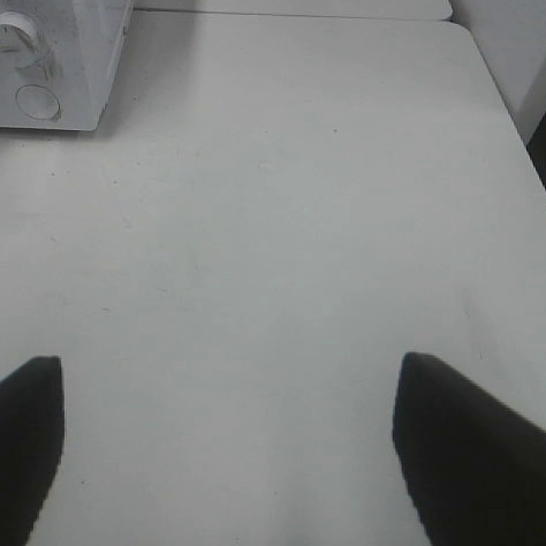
Q1. Looking at this frame, how far are the fingertips from the microwave at pixel (86, 50) (meters)? Return JSON.
A1. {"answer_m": 0.414}

